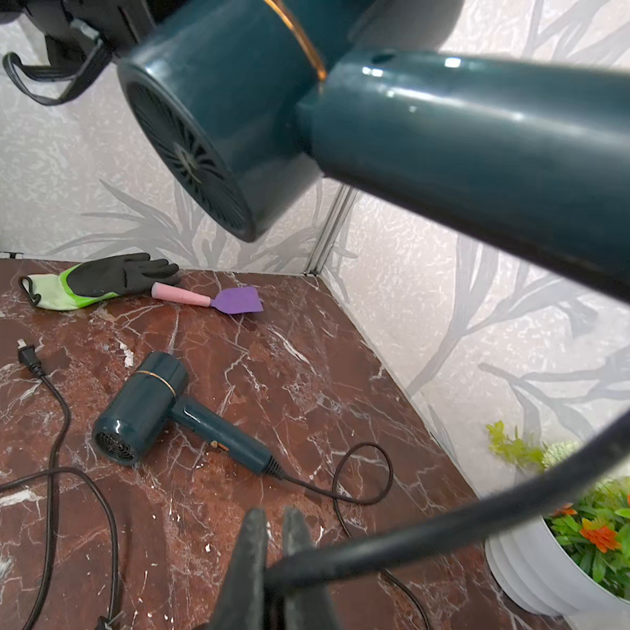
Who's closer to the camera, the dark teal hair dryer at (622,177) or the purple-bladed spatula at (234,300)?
dark teal hair dryer
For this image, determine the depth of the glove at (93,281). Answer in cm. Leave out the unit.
58.0
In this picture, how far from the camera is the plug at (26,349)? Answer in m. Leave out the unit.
0.445
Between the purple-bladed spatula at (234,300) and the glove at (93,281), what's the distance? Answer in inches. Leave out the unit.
9.4
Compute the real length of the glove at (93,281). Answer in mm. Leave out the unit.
238
